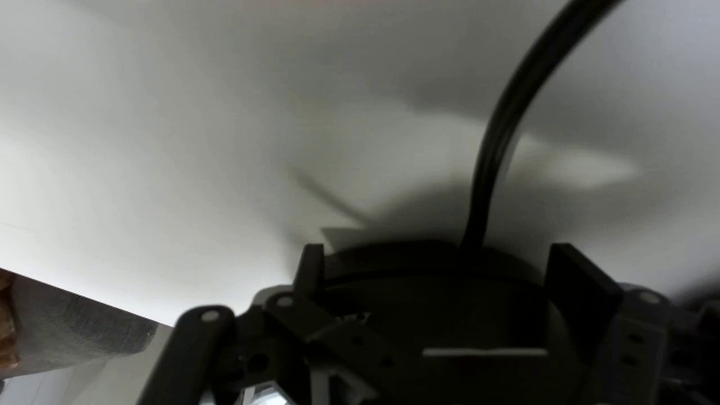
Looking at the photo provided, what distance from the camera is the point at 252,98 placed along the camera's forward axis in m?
0.112

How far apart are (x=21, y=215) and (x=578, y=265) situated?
8.32 inches

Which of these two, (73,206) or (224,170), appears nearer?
(224,170)

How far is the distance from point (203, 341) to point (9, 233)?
143mm

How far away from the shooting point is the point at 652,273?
7.59 inches

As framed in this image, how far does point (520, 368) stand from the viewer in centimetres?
8.9

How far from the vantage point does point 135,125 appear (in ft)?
0.400

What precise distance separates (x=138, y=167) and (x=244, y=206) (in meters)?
0.037

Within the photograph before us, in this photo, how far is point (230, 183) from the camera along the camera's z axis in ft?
0.469

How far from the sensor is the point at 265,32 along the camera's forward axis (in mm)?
95

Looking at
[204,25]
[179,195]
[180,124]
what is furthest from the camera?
[179,195]

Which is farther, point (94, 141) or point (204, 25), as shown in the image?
point (94, 141)

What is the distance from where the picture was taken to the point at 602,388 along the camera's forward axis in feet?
0.239

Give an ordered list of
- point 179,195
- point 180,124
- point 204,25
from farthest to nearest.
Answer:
point 179,195 → point 180,124 → point 204,25

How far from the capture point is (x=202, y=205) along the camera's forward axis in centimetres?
15.4

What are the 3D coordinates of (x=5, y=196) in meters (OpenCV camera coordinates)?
(-0.134, -0.003, 0.155)

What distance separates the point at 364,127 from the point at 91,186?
10.2cm

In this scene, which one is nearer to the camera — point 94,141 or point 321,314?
point 321,314

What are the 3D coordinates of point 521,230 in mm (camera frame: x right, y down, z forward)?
(63, 10, 164)

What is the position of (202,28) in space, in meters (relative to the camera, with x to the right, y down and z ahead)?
(-0.037, -0.040, 0.095)

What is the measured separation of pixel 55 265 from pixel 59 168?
0.278ft

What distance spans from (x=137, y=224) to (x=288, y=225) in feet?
0.200

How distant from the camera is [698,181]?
5.30 inches
